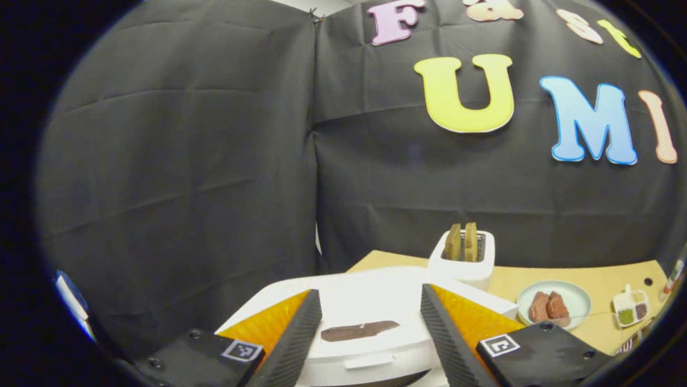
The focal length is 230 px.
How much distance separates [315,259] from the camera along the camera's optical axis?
3.510 ft

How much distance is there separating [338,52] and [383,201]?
82.8 cm

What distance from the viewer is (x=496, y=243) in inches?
24.18

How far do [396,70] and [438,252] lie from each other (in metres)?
0.755

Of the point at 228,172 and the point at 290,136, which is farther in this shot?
the point at 290,136

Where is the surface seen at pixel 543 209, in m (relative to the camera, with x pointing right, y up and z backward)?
(0.637, -0.058, -0.502)

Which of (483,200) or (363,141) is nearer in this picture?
(483,200)

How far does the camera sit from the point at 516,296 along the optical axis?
40.3cm

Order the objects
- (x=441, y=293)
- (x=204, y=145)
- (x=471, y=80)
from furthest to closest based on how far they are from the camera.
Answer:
1. (x=204, y=145)
2. (x=471, y=80)
3. (x=441, y=293)

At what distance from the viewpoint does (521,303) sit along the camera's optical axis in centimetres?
34.9

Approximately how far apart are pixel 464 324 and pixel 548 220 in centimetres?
72.3

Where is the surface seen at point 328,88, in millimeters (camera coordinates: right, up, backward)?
(-77, 545, -923)

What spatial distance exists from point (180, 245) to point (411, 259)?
2.794ft

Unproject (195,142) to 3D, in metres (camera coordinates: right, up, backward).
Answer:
(-0.524, 0.201, -0.641)

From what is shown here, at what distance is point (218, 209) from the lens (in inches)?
28.42

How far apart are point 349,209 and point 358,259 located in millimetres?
277

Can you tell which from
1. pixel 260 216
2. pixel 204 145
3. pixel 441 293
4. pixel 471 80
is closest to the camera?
pixel 441 293

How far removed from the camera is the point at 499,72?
0.504 metres

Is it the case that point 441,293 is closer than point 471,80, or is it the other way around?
point 441,293

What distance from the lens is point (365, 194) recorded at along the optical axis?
0.898 meters

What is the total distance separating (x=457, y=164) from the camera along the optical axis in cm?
66.9

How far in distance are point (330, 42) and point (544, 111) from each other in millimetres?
1017

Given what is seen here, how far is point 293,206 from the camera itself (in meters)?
0.947
